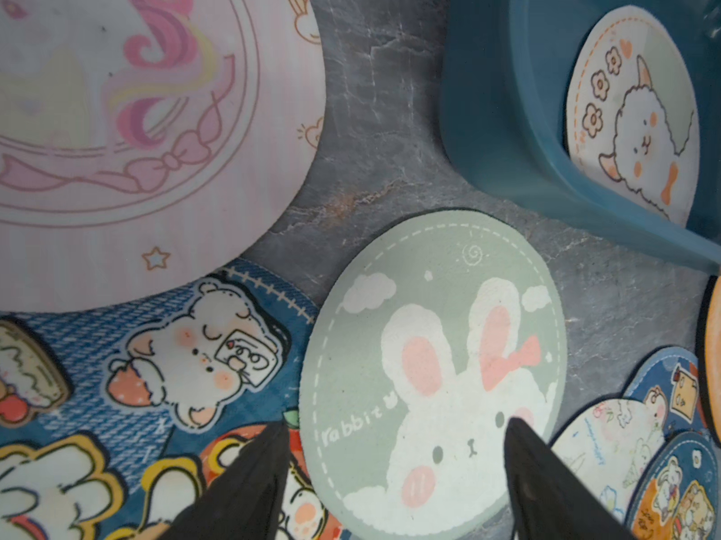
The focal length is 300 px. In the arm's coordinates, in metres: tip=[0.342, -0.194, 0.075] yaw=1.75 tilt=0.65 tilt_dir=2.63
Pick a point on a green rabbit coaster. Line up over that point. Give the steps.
Green rabbit coaster: pixel (431, 370)
Spot straight below the gripper: (337, 379)
Offset right in the picture ≈ 0.053 m
Offset up in the picture ≈ -0.004 m
Picture right, in the arm's axes = (cos(yaw), sin(yaw)) = (cos(1.75), sin(1.75)) = (-0.178, 0.984)
Picture up, in the arm's axes = (-sin(yaw), cos(yaw)) = (-0.984, -0.178)
Move = offset right × picture right + offset up × picture up = 0.053 × (-0.178, 0.984) + (-0.004) × (-0.984, -0.178) = (-0.005, 0.053) m
Goal = tip + move = (0.342, -0.194) + (-0.005, 0.053) = (0.337, -0.141) m
Distance to move = √((-0.005)² + 0.053²) = 0.053 m
Lined up to begin with (within 0.02 m)? 0.053 ≥ 0.02, so no
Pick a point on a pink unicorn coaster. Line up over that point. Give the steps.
Pink unicorn coaster: pixel (93, 140)
Spot straight below the gripper: (337, 379)
Offset right in the picture ≈ -0.090 m
Offset up in the picture ≈ 0.093 m
Picture right, in the arm's axes = (cos(yaw), sin(yaw)) = (cos(1.75), sin(1.75)) = (-0.178, 0.984)
Picture up, in the arm's axes = (-sin(yaw), cos(yaw)) = (-0.984, -0.178)
Move = offset right × picture right + offset up × picture up = -0.090 × (-0.178, 0.984) + 0.093 × (-0.984, -0.178) = (-0.075, -0.105) m
Goal = tip + move = (0.342, -0.194) + (-0.075, -0.105) = (0.267, -0.299) m
Distance to move = √((-0.075)² + (-0.105)²) = 0.129 m
Lined up to begin with (within 0.02 m)? 0.129 ≥ 0.02, so no
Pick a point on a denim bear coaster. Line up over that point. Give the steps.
Denim bear coaster: pixel (177, 345)
Spot straight below the gripper: (337, 379)
Offset right in the picture ≈ -0.065 m
Offset up in the picture ≈ 0.021 m
Picture right, in the arm's axes = (cos(yaw), sin(yaw)) = (cos(1.75), sin(1.75)) = (-0.178, 0.984)
Picture up, in the arm's axes = (-sin(yaw), cos(yaw)) = (-0.984, -0.178)
Move = offset right × picture right + offset up × picture up = -0.065 × (-0.178, 0.984) + 0.021 × (-0.984, -0.178) = (-0.009, -0.068) m
Goal = tip + move = (0.342, -0.194) + (-0.009, -0.068) = (0.333, -0.262) m
Distance to move = √((-0.009)² + (-0.068)²) = 0.069 m
Lined up to begin with (within 0.02 m)? 0.069 ≥ 0.02, so no
